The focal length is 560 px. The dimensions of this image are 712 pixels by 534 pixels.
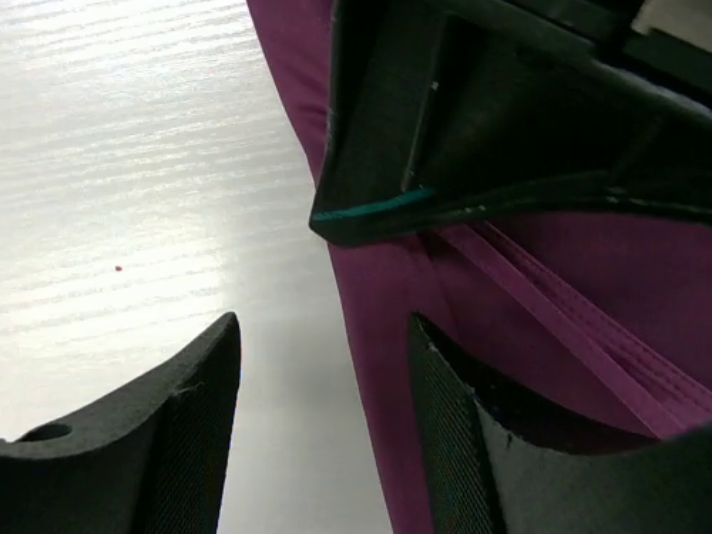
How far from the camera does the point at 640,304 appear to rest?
0.616ft

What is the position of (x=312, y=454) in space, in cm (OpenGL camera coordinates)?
(-1.5, -6.5, -19.4)

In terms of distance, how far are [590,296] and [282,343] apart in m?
0.103

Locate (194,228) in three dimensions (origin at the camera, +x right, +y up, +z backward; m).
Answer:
(-0.052, 0.012, -0.178)

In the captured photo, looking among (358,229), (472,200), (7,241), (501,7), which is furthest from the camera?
(7,241)

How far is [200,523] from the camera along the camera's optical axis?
106mm

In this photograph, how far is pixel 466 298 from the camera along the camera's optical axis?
18.5 centimetres

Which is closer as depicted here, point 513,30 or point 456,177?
point 513,30

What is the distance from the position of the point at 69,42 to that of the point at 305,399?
13.7 centimetres

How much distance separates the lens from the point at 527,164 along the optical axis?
0.113 meters

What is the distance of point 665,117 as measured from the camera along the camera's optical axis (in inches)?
3.39

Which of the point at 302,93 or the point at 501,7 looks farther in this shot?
the point at 302,93

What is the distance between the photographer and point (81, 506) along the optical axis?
61 mm

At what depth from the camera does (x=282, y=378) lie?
0.189 metres

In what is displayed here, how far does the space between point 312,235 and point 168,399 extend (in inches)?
3.89

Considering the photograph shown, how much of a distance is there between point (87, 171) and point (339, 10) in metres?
0.107

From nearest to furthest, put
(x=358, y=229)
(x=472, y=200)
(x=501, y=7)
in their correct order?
1. (x=501, y=7)
2. (x=472, y=200)
3. (x=358, y=229)

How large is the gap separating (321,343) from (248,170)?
6.2 cm

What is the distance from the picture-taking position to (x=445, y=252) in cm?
18.1

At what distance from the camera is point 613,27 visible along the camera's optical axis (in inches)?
3.24

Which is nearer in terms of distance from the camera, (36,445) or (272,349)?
(36,445)

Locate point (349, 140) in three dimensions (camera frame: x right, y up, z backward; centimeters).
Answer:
(-0.2, 3.1, -13.7)

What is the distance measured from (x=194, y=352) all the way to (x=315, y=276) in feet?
0.239
